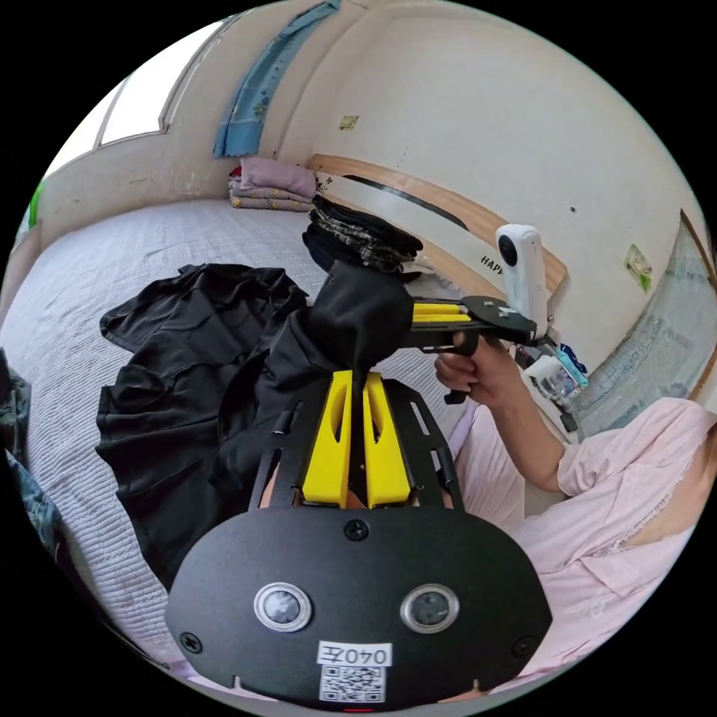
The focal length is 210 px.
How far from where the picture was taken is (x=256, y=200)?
1.266 meters

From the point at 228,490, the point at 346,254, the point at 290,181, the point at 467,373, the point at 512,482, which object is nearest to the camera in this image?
the point at 467,373

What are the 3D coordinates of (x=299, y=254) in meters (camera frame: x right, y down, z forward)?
(-0.312, -0.538, 0.912)

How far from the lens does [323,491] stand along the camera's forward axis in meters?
0.061

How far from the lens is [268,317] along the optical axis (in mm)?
525

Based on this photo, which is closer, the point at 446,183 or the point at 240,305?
the point at 240,305

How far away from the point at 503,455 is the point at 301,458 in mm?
591

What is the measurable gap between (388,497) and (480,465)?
576mm

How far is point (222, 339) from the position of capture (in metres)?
0.410

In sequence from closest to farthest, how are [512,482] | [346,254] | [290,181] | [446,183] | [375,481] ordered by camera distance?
[375,481]
[512,482]
[346,254]
[446,183]
[290,181]

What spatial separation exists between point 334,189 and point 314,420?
7.240ft

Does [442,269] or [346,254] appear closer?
[346,254]

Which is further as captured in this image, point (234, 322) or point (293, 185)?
point (293, 185)

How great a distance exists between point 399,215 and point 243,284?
1.320 m

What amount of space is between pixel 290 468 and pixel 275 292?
60.0 centimetres

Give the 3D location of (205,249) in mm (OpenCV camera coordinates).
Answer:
(-694, -508, 681)

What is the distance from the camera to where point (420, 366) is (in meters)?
0.631

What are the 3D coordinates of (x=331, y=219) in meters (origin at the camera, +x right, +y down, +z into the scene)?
(-0.142, -0.643, 0.797)

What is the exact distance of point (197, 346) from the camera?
37.2 cm

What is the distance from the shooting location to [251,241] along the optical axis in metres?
0.858

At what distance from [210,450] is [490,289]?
1.492 meters

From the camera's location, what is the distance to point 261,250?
0.819 metres

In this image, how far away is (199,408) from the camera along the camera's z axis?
0.300 metres
